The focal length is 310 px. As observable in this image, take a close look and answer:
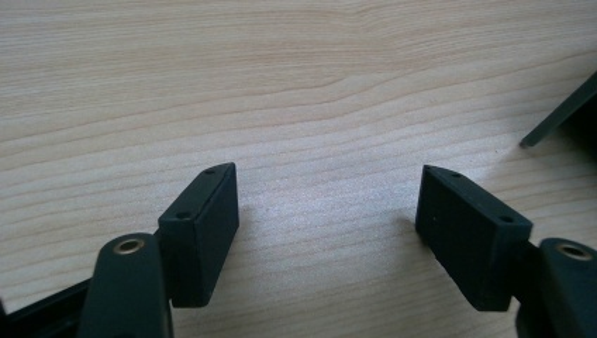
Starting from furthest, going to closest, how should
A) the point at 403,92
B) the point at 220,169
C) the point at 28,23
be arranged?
the point at 28,23, the point at 403,92, the point at 220,169

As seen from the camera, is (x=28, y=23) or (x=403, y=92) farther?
(x=28, y=23)

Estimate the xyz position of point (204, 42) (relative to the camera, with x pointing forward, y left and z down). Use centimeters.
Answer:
(15.5, 4.8, -6.4)

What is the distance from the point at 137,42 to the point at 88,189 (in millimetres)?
82

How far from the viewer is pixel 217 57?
0.15 metres

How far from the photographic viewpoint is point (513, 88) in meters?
0.14

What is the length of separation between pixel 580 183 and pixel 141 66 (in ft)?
0.64

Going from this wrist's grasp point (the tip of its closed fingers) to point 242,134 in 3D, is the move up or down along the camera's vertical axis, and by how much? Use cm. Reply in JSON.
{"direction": "up", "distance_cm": 2.2}

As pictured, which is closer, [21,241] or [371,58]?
[21,241]

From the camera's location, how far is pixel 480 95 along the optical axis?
0.452 ft

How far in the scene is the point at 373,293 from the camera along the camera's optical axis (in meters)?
0.10

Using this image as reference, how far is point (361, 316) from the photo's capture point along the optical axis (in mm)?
94

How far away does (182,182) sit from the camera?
0.381 ft

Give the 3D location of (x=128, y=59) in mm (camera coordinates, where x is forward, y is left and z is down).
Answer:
(148, 83, -54)

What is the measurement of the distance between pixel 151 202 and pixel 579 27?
227 mm

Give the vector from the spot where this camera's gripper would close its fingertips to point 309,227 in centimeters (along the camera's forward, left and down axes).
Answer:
(-0.6, 0.6, 1.3)

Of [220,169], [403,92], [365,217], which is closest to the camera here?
[220,169]

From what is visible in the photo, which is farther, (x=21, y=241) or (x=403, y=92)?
(x=403, y=92)

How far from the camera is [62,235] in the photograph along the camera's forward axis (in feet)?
0.35

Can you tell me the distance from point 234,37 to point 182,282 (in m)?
0.13

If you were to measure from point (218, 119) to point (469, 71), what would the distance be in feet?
0.39

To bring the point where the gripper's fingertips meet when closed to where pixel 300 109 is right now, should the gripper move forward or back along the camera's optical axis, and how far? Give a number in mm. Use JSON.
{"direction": "forward", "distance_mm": 20}

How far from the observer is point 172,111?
13.3 cm

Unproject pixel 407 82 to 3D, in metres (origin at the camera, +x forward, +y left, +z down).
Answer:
(0.142, -0.051, -0.040)

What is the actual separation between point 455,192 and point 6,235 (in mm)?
144

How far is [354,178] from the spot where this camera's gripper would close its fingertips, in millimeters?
13

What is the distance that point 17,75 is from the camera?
143mm
